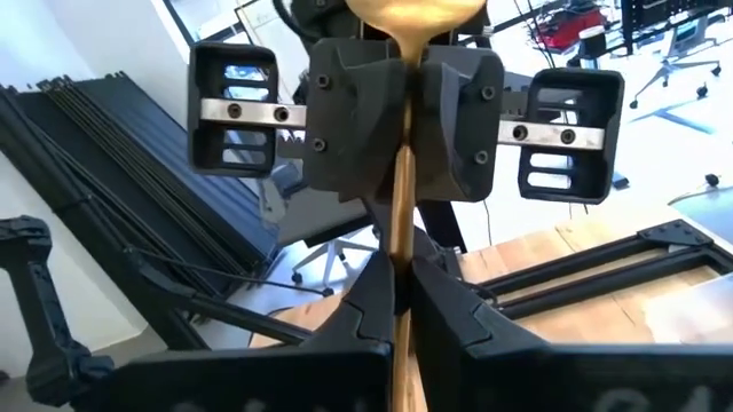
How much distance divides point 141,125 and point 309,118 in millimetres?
3047

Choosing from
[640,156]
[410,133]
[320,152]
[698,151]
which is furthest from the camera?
[640,156]

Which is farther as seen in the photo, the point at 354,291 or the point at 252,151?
the point at 252,151

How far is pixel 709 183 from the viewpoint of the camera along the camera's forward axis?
1785 millimetres

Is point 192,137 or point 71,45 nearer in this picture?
point 192,137

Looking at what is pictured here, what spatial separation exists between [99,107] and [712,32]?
4.182m

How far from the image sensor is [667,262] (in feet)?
1.571

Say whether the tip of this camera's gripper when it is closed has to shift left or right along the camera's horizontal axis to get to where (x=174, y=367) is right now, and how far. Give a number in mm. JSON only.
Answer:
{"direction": "left", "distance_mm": 29}

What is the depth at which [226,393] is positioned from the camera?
35 millimetres

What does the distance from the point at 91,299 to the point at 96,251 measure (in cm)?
276.9

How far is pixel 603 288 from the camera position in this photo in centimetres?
49.8

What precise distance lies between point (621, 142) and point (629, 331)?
246.0cm

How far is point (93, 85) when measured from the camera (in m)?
2.544

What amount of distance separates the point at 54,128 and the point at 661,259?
10.205ft

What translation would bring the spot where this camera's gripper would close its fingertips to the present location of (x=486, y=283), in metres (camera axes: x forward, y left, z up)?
(0.472, -0.165, -0.101)

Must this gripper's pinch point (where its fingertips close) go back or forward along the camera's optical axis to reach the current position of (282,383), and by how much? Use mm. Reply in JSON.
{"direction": "back", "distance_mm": 74}

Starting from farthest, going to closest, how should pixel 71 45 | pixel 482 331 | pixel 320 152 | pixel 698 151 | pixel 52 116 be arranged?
pixel 71 45 → pixel 52 116 → pixel 698 151 → pixel 320 152 → pixel 482 331

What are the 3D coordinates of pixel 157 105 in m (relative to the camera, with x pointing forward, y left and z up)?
(2.946, 1.727, 0.807)

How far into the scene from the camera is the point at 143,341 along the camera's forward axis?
8.943ft

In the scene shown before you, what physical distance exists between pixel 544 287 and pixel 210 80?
52.3cm

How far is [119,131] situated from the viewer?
249.9 cm

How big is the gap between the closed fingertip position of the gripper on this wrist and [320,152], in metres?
0.063

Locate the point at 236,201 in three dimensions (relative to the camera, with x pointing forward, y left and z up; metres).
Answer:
(2.919, 1.079, 0.039)

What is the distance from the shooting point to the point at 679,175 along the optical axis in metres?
1.920

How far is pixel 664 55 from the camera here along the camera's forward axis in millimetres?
2621

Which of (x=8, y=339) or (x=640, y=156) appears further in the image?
(x=8, y=339)

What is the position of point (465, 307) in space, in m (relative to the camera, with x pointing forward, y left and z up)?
(0.072, -0.018, -0.020)
